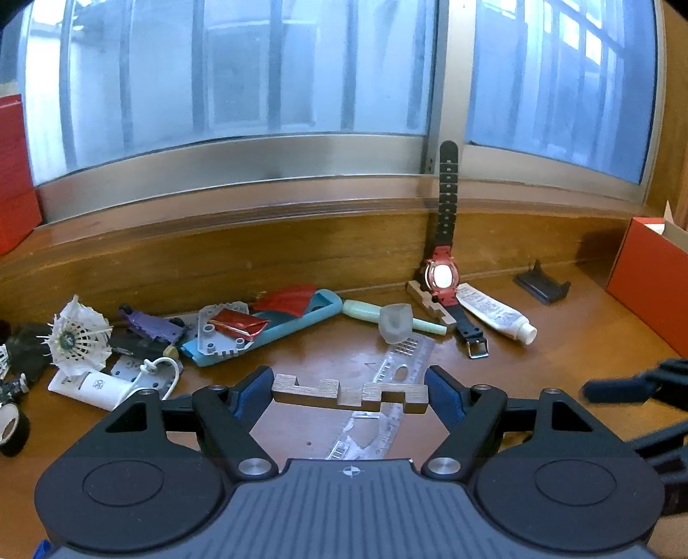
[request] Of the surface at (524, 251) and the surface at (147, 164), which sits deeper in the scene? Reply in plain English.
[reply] Comparing how far the surface at (524, 251) and the surface at (147, 164) are from the camera, the farther is the surface at (524, 251).
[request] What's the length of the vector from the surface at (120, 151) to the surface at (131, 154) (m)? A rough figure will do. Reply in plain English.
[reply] The segment joining the surface at (120, 151) and the surface at (131, 154) has a length of 0.02 meters.
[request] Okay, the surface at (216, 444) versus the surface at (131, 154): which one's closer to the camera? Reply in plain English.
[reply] Measured from the camera, the closer of the surface at (216, 444) and the surface at (131, 154) is the surface at (216, 444).
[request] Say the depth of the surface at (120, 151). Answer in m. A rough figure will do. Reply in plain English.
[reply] The depth of the surface at (120, 151) is 0.36 meters.
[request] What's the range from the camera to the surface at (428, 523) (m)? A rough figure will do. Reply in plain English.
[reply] The scene depth at the surface at (428, 523) is 0.04 meters.
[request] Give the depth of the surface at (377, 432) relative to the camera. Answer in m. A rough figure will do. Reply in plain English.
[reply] The scene depth at the surface at (377, 432) is 0.20 meters.
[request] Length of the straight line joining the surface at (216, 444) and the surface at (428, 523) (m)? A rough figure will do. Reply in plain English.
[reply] The estimated distance from the surface at (428, 523) to the surface at (216, 444) is 0.05 meters.
